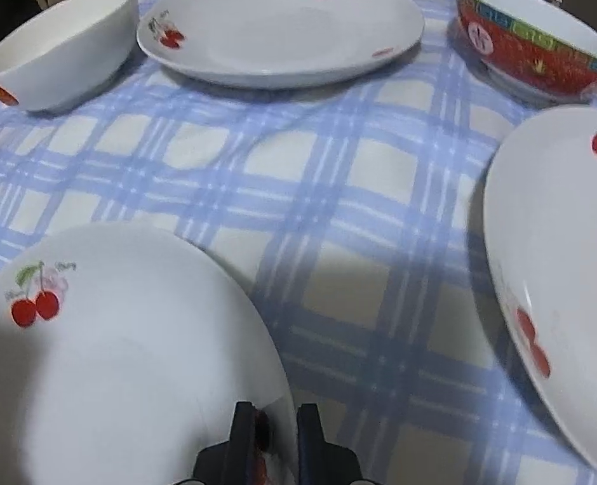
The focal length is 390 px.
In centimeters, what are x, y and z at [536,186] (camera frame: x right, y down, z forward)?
(11.2, -3.1, 16.0)

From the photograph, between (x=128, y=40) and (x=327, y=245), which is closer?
(x=327, y=245)

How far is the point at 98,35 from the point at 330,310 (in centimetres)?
22.7

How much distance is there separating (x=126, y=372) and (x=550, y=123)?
0.749ft

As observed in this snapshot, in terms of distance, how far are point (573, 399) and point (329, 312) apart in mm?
105

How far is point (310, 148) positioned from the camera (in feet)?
0.609

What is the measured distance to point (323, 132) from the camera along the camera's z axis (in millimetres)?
189

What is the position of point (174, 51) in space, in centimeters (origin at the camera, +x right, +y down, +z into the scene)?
(-7.9, -13.2, 23.2)

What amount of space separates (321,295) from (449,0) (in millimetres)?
289

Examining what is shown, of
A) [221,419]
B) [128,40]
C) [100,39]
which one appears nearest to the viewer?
[221,419]

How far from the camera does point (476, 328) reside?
13.9 centimetres

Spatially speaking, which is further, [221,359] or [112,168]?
[112,168]

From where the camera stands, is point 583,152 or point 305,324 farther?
point 583,152

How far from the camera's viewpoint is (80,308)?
0.154 m

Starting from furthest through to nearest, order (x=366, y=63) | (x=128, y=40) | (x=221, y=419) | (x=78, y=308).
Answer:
(x=128, y=40) > (x=366, y=63) > (x=78, y=308) > (x=221, y=419)

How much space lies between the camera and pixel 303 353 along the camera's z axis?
0.140 m

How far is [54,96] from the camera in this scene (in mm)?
225

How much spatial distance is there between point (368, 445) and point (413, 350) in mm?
39

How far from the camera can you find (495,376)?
129mm

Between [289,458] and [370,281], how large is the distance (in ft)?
0.248

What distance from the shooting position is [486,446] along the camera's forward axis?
116mm

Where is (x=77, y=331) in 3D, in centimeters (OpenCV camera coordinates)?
(-10.0, 3.7, 15.4)

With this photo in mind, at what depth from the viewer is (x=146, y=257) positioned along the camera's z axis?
0.147 m
